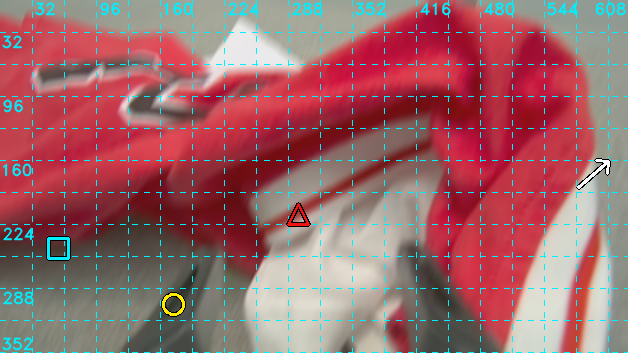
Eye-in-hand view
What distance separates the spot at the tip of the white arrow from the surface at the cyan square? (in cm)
29.1 cm.
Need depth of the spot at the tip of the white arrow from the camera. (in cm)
23.9 cm.
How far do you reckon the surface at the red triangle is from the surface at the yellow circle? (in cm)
5.9 cm.
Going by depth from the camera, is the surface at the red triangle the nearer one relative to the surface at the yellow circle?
No.
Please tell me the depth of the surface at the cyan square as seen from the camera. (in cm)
20.9 cm.
